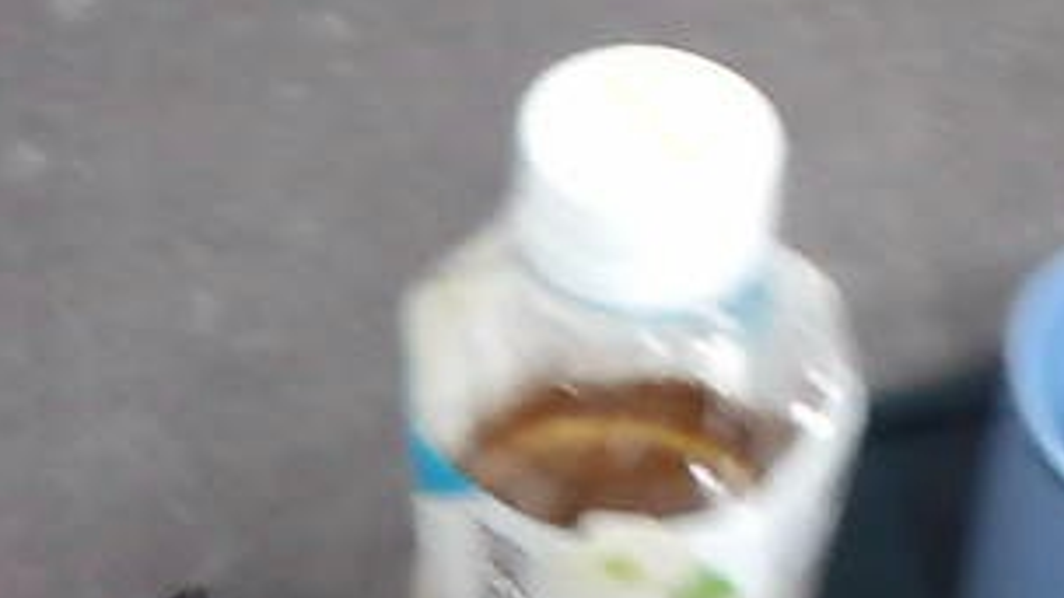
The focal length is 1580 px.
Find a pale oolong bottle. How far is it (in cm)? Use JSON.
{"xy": [635, 400], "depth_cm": 19.6}
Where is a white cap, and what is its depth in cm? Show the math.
Pixel: (652, 155)
Endpoints: (638, 307), (658, 46)
Size in pixels = sqrt((658 - 638)^2 + (307 - 46)^2) = 262 px
Physical size ≈ 3.3 cm
Depth = focal length * physical size / size in pixels = 1580 * 3.3 / 262 = 19.9 cm
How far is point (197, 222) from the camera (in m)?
0.450
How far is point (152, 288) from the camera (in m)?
0.433
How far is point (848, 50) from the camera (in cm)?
53.3
